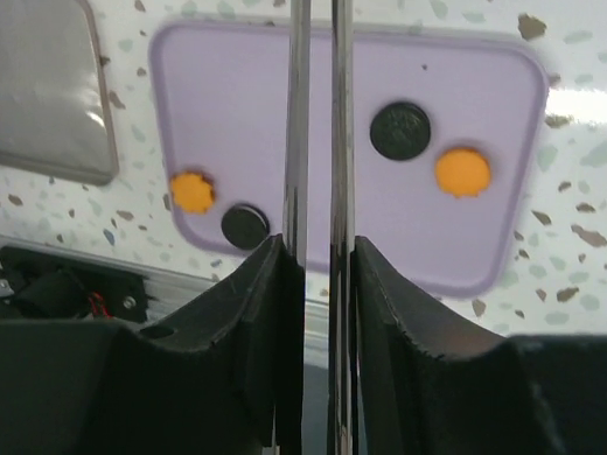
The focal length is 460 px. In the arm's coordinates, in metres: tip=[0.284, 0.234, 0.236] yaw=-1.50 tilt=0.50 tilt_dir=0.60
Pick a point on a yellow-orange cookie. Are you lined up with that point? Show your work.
Yellow-orange cookie: pixel (461, 169)
Where the gripper would land: (317, 246)
Gap right in the image ≈ 0.050 m
Gap up in the image ≈ -0.053 m (measured parallel to the ground, though from here the point appears above the landing spot)
Image right, in the arm's axes = (cos(yaw), sin(yaw)) = (cos(-1.50), sin(-1.50)) = (0.071, -0.997)
Image up, in the arm's axes = (-sin(yaw), cos(yaw)) = (0.997, 0.071)
Move = gap right * image right + gap up * image up = 0.050 * (0.071, -0.997) + (-0.053) * (0.997, 0.071) = (-0.049, -0.054) m
New position = tip + move = (0.284, 0.234) + (-0.049, -0.054) = (0.235, 0.180) m
Distance to move = sqrt((-0.049)^2 + (-0.054)^2) = 0.073 m
Lined up (within 0.02 m)? 0.073 >= 0.02, so no
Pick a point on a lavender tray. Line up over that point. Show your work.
Lavender tray: pixel (217, 74)
Where the gripper would land: (317, 246)
Gap right in the image ≈ -0.151 m
Gap up in the image ≈ 0.006 m
Image right, in the arm's axes = (cos(yaw), sin(yaw)) = (cos(-1.50), sin(-1.50)) = (0.071, -0.997)
Image up, in the arm's axes = (-sin(yaw), cos(yaw)) = (0.997, 0.071)
Move = gap right * image right + gap up * image up = -0.151 * (0.071, -0.997) + 0.006 * (0.997, 0.071) = (-0.005, 0.151) m
New position = tip + move = (0.284, 0.234) + (-0.005, 0.151) = (0.279, 0.385) m
Distance to move = sqrt((-0.005)^2 + 0.151^2) = 0.151 m
Already lined up (within 0.02 m)? 0.151 >= 0.02, so no
